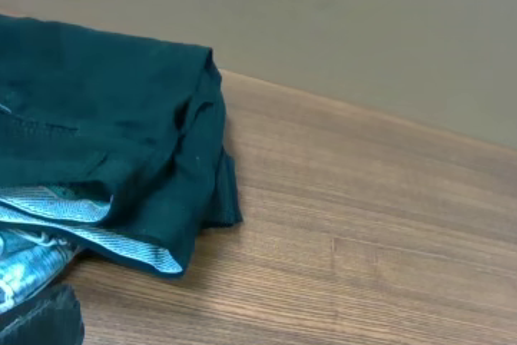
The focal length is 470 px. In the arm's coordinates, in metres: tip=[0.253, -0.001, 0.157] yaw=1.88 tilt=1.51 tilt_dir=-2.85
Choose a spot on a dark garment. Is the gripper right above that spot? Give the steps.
Dark garment: at (2, 100)
Spot straight below the gripper: below the picture
Offset right in the picture ≈ -0.180 m
Offset up in the picture ≈ 0.213 m
Picture right, in the arm's axes = (cos(yaw), sin(yaw)) = (cos(1.88), sin(1.88)) = (-0.304, 0.953)
Picture up, in the arm's axes = (-sin(yaw), cos(yaw)) = (-0.953, -0.304)
Move = offset right × picture right + offset up × picture up = -0.180 × (-0.304, 0.953) + 0.213 × (-0.953, -0.304) = (-0.148, -0.236) m
Target = tip + move = (0.253, -0.001) + (-0.148, -0.236) = (0.105, -0.237) m
Distance to move = √((-0.148)² + (-0.236)²) = 0.279 m
Lined up (within 0.02 m)? 0.279 ≥ 0.02, so no
